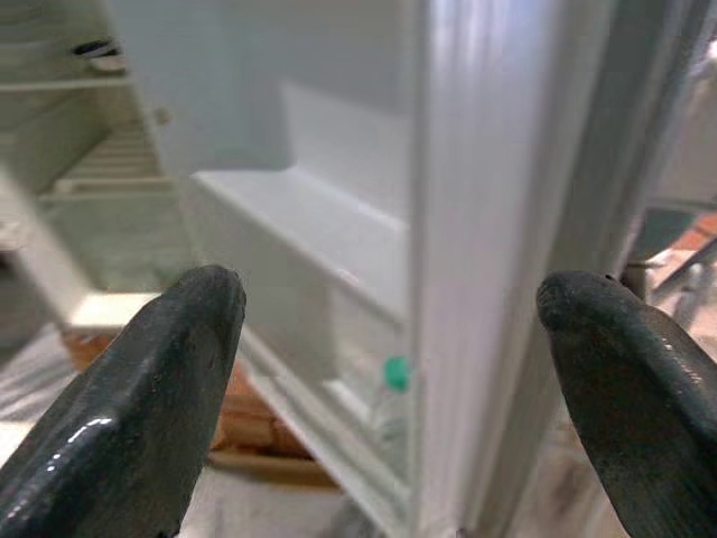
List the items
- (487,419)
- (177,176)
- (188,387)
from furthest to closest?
(177,176)
(487,419)
(188,387)

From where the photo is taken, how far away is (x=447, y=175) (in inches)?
7.22

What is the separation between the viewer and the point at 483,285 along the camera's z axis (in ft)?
0.765

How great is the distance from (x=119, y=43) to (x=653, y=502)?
0.460 meters

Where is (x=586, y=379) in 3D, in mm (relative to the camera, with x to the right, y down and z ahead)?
(43, 21, 83)

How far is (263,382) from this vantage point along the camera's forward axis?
0.623 m

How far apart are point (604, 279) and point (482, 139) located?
0.347ft

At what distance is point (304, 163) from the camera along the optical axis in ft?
1.359

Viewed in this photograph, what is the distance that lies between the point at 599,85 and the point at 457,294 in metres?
0.112

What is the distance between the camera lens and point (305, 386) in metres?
0.556

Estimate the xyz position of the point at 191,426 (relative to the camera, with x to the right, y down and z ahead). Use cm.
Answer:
(-2.6, 2.6, 7.2)

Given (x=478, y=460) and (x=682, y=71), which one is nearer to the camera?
(x=682, y=71)

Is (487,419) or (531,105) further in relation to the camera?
(487,419)

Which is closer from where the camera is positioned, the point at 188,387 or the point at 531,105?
the point at 188,387

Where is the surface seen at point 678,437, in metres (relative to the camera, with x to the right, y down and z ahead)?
(0.044, 0.023, 0.060)

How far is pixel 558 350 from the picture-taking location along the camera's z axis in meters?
0.093

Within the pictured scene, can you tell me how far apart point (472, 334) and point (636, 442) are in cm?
18.9

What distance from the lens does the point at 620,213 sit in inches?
8.39

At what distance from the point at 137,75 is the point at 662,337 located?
0.449m

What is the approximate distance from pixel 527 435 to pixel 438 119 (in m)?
0.284

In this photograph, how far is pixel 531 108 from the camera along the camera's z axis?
179 mm

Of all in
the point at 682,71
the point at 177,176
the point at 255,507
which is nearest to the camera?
the point at 682,71

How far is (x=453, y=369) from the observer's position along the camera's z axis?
271mm
